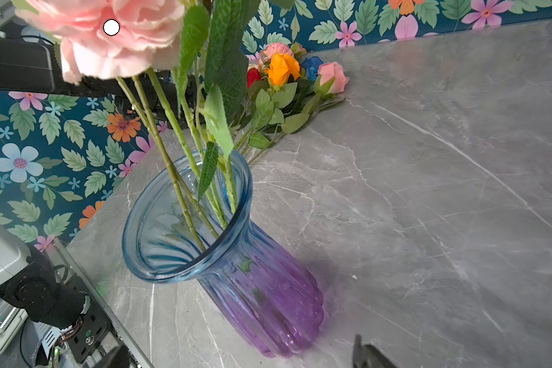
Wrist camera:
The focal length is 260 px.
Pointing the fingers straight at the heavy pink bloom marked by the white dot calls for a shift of 1.9 in to the left and 4.0 in up.
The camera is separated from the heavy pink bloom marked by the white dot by 3.9 in.
